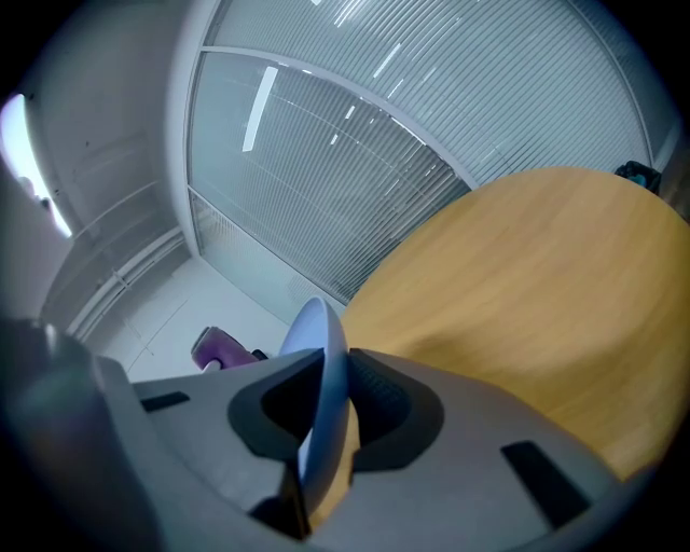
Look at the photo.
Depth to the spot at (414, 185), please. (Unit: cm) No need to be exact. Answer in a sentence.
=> From the lens, the spot at (414, 185) is about 60 cm away.
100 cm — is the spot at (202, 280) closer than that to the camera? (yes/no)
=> no
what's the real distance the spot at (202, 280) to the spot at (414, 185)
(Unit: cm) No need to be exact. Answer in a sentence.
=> From the spot at (202, 280) to the spot at (414, 185) it is 260 cm.
